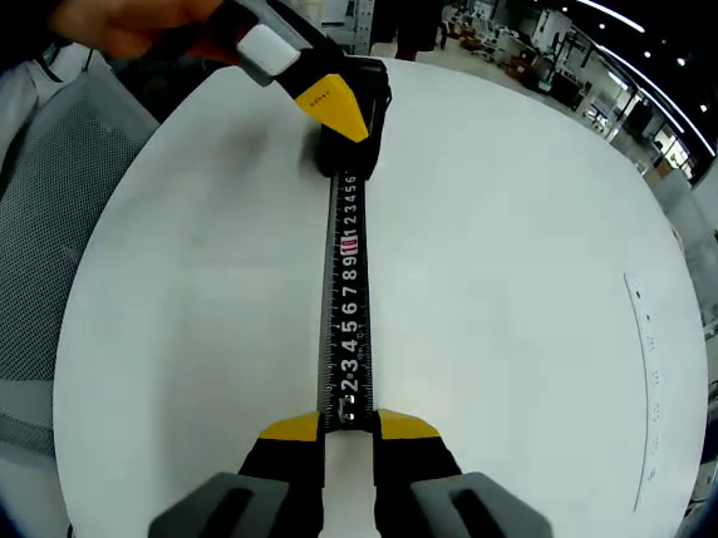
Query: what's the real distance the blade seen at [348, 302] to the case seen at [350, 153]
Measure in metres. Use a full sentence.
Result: Taking depth into account, the blade seen at [348, 302] and the case seen at [350, 153] are 0.108m apart.
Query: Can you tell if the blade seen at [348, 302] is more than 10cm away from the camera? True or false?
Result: True
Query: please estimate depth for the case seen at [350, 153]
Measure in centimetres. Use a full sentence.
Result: From where the picture was taken, the case seen at [350, 153] is about 17.8cm away.
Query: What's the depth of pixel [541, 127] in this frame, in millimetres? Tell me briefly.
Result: The distance between the lens and pixel [541, 127] is 333mm.
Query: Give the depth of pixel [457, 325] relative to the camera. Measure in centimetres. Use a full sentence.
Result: From where the picture was taken, pixel [457, 325] is about 15.3cm away.
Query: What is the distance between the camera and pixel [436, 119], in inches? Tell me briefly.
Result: Looking through the camera, pixel [436, 119] is about 10.6in away.
